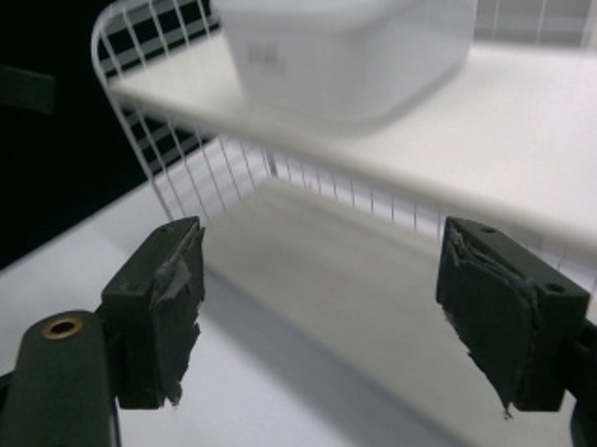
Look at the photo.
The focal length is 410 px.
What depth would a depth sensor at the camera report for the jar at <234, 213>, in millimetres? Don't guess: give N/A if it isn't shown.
N/A
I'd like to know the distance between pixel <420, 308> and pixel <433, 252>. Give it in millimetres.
About 64 millimeters
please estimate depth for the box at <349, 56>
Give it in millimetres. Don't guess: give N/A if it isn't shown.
About 205 millimeters
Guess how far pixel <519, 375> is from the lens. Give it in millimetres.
About 74 millimeters
